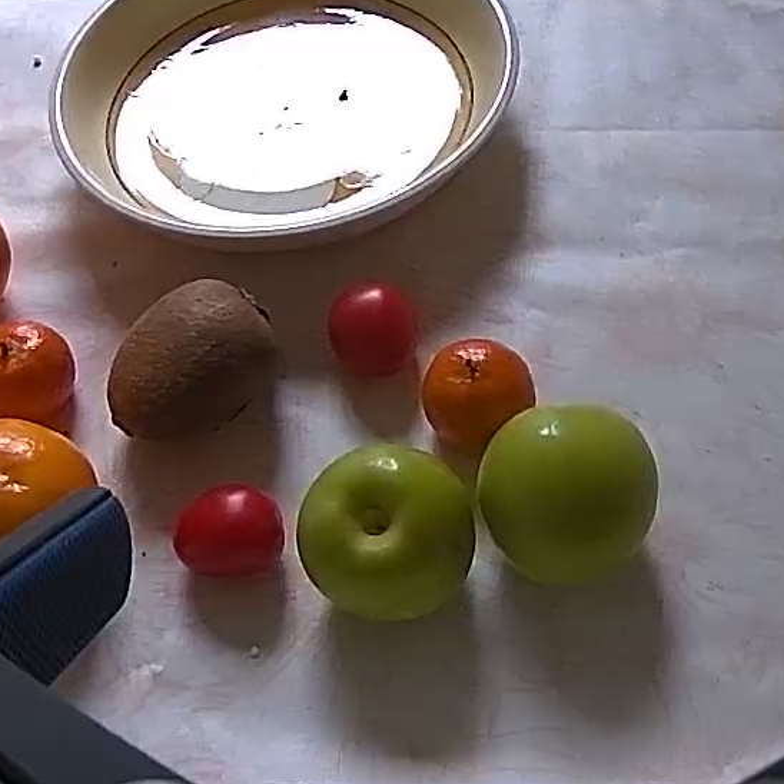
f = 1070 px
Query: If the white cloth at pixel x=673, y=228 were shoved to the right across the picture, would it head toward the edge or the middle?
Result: the edge
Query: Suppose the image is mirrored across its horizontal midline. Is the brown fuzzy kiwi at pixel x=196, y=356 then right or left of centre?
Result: left
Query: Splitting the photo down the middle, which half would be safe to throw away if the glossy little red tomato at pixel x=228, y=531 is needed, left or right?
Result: right
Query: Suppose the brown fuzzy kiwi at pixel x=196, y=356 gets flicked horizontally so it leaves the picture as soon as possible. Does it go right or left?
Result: left
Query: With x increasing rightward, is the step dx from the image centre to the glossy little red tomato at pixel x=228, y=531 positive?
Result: no
